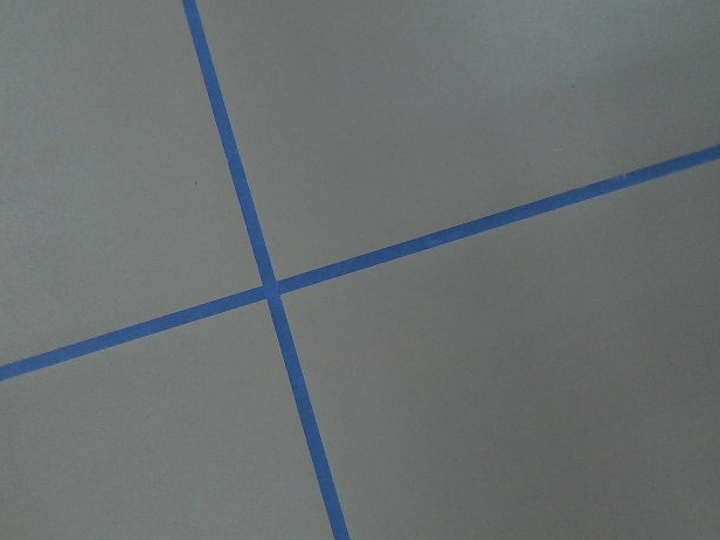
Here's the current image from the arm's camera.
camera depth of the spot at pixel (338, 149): 40.7 cm.
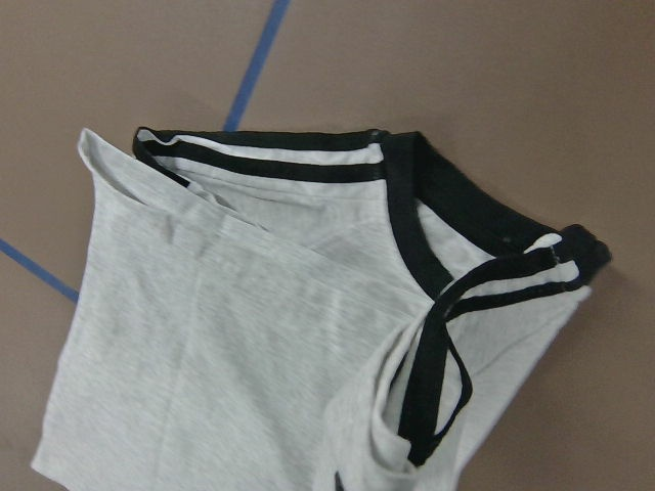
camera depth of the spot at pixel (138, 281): 35.1 cm.
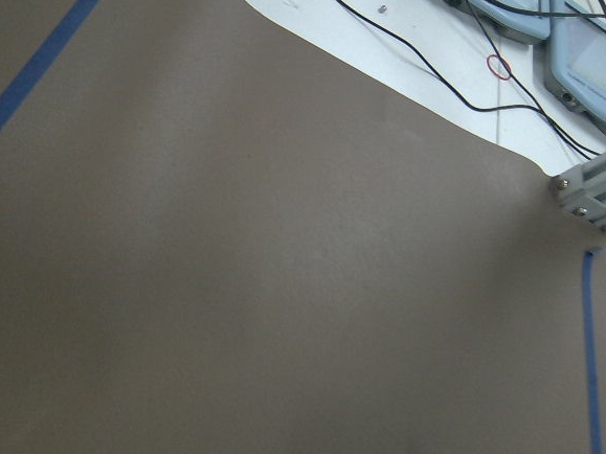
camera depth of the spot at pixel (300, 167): 30.8 cm.
